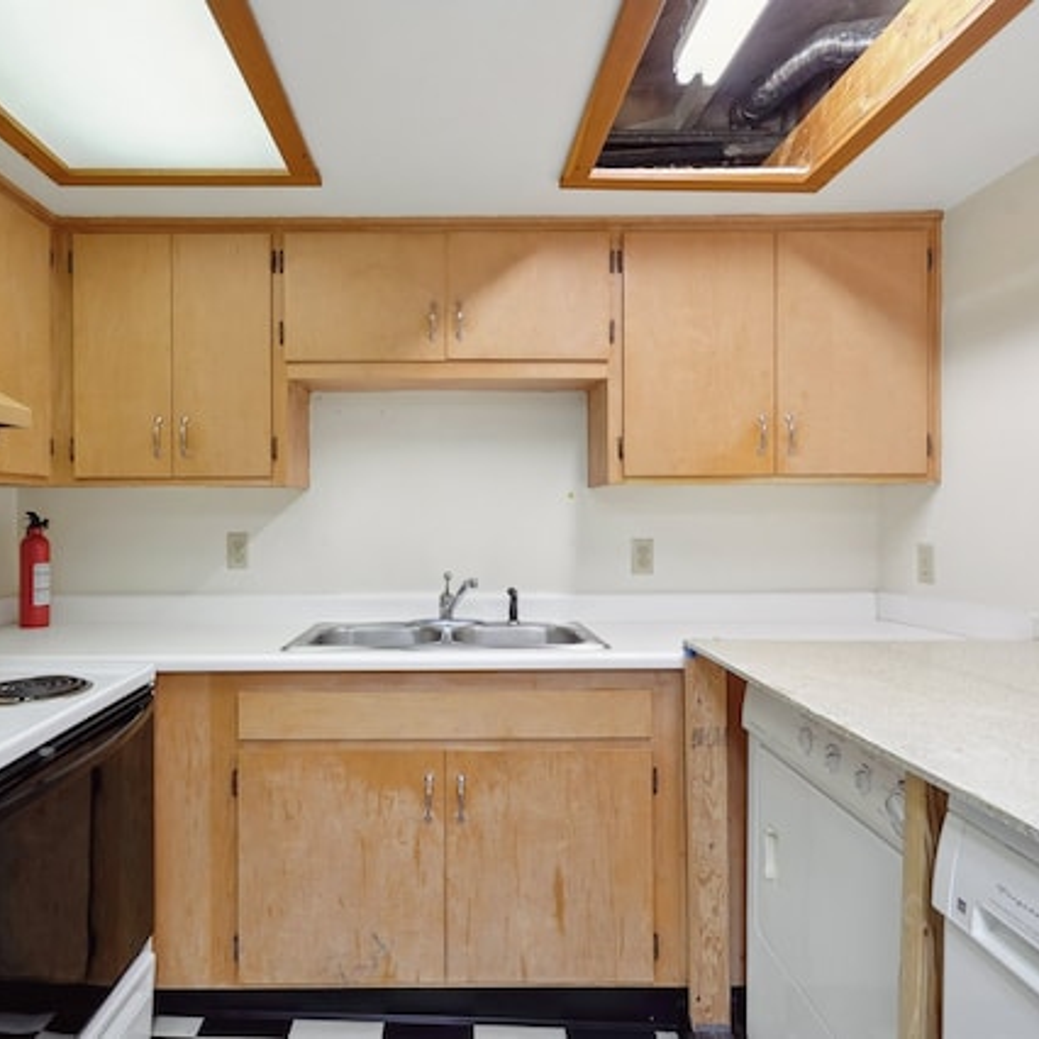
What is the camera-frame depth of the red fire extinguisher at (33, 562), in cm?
202.7
